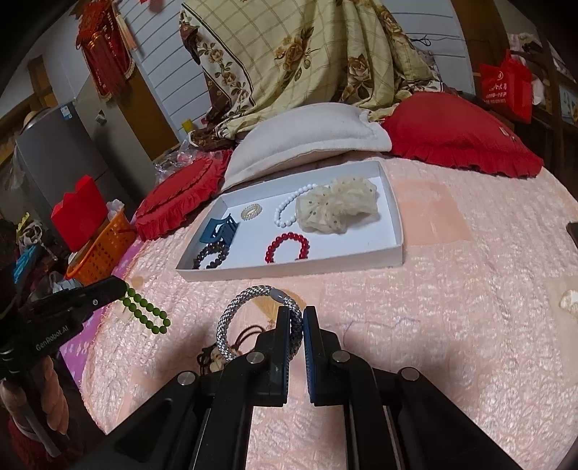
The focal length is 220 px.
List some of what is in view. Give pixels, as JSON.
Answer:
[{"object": "silver braided bracelet", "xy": [235, 318]}]

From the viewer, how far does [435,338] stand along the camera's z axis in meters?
0.16

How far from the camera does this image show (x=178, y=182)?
534 millimetres

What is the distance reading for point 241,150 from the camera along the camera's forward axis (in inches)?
19.48

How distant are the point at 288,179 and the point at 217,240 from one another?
0.578 feet

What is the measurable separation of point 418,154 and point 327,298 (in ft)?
1.12

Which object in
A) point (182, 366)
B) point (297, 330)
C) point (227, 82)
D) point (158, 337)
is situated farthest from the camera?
point (227, 82)

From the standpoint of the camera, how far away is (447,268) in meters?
0.20

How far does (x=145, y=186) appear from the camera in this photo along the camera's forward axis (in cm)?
151.6

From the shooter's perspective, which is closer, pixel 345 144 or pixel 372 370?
pixel 372 370

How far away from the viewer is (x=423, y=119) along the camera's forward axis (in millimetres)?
342

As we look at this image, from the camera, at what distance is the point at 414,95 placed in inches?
16.31

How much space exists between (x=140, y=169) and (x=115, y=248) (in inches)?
47.90

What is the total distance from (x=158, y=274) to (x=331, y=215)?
0.37m

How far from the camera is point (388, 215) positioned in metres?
0.29

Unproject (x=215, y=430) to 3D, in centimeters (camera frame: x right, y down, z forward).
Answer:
(-2.1, 4.8, 4.5)

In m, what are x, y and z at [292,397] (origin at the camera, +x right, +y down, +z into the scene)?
(0.002, 0.131, 0.178)

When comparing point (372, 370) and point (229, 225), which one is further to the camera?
point (229, 225)
